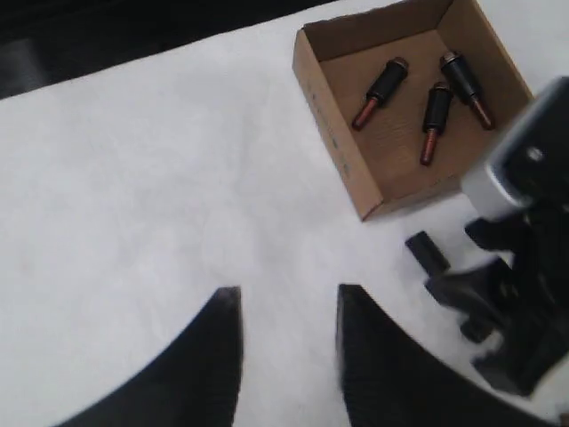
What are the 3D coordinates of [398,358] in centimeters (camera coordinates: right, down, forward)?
(2.0, 2.9, 7.9)

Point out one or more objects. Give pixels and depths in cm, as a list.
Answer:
- cardboard box [332, 133]: 33.7 cm

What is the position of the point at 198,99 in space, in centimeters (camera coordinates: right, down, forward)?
(-7.0, -7.8, 35.9)

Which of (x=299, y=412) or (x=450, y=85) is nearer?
(x=299, y=412)

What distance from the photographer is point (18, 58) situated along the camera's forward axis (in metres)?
0.359

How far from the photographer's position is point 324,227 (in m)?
0.338

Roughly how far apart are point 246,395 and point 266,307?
0.193ft

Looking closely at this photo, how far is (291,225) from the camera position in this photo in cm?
33.6

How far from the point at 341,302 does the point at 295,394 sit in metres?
0.227

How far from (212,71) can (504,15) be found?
27.2 cm

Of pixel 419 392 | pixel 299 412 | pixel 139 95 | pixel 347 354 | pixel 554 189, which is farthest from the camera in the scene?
pixel 139 95

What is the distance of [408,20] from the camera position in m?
0.372

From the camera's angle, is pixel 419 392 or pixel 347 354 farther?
pixel 347 354

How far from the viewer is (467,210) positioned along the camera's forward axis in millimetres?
351

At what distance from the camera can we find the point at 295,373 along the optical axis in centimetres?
30.7

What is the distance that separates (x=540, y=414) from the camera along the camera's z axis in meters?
0.313

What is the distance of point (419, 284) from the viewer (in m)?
0.331

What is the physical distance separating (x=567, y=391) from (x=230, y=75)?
0.350 metres
